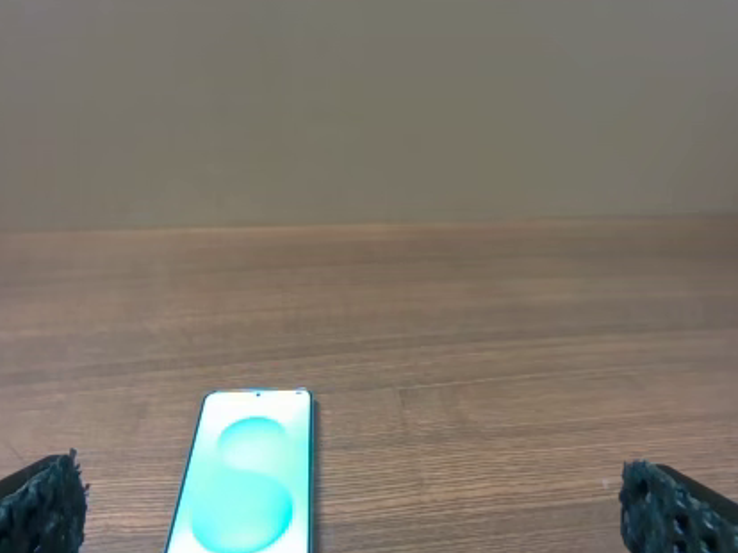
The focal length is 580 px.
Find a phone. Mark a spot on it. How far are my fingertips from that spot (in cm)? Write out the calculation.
Where the fingertips would meet: pixel (358, 490), depth ≈ 9.5 cm
Phone: pixel (239, 543), depth ≈ 27.8 cm
Forward = object depth − fingertip depth = 27.8 − 9.5 = 18.3 cm
Right of the fingertips ≈ -5.9 cm
Down from the fingertips ≈ 9.1 cm
Total distance = √(forward² + right² + down²) = √(18.3² + (-5.9)² + 9.1²) = 21.3 cm
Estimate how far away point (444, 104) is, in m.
0.58
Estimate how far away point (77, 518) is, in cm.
9.4
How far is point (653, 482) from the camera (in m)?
0.09
